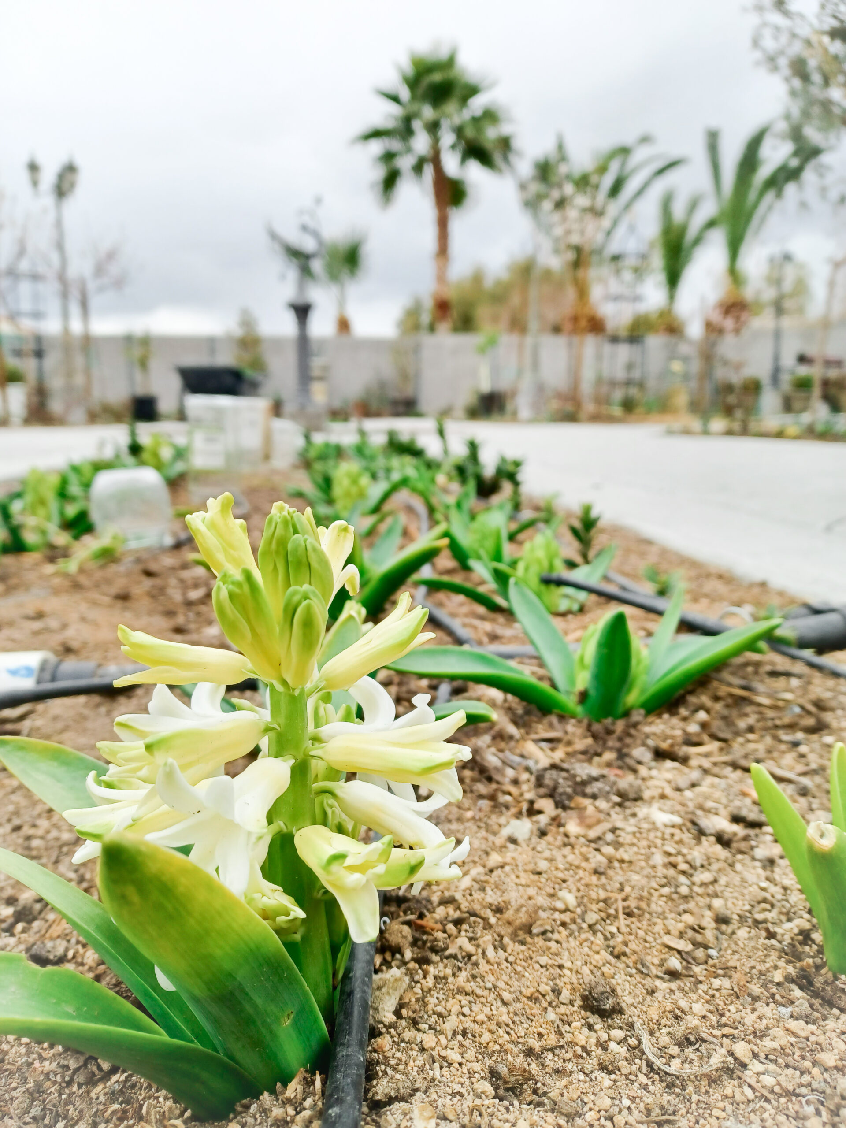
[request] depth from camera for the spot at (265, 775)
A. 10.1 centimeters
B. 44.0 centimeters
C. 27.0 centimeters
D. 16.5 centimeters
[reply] B.
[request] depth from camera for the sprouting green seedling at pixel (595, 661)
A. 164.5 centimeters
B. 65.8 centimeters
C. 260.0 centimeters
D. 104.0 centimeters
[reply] B.
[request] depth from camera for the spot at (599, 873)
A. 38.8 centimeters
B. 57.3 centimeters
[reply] B.
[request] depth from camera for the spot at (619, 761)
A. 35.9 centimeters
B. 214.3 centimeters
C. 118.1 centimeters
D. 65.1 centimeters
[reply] D.
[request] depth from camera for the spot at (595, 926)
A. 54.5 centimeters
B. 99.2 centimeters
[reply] A.
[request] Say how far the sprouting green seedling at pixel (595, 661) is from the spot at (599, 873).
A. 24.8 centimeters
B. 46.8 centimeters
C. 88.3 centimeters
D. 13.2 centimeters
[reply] D.
